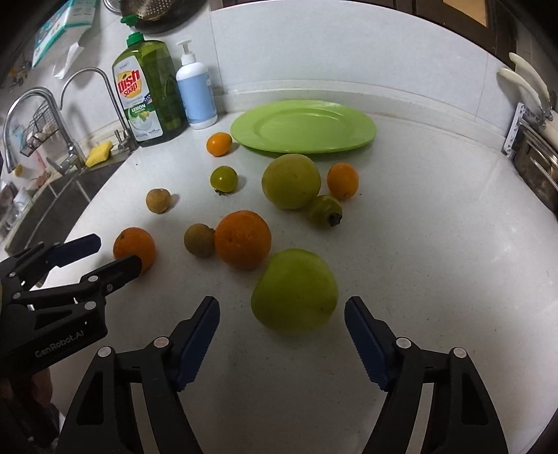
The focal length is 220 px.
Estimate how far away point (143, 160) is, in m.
0.31
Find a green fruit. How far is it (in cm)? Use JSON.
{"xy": [295, 293], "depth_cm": 10.1}
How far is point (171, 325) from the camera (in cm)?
13.6
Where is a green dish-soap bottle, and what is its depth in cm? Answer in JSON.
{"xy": [153, 79], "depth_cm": 24.3}
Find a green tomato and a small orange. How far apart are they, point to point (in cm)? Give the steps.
Green tomato: at (223, 180), depth ~ 20.3 cm
Small orange: at (243, 235), depth ~ 13.8 cm
Gap in the image plane ~ 6.5 cm
Depth gap = 20.3 - 13.8 = 6.5 cm
Distance = sqrt(gap in the image plane**2 + depth gap**2) = sqrt(6.5**2 + 6.5**2) = 9.2 cm
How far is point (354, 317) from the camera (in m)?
0.09
